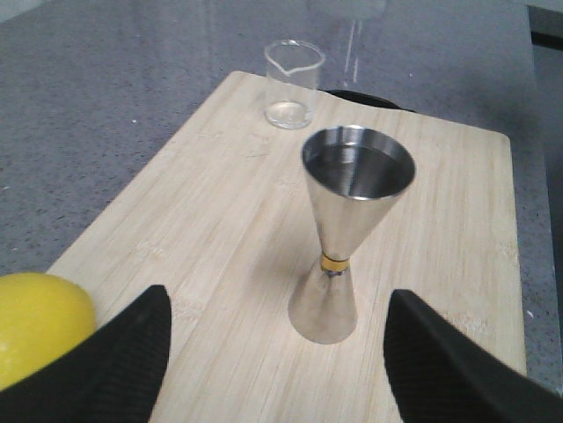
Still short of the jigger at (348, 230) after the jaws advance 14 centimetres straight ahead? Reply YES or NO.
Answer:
NO.
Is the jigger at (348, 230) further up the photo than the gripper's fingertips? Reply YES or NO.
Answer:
YES.
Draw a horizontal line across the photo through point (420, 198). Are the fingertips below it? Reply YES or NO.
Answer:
YES.
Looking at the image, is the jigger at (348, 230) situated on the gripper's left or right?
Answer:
Right.
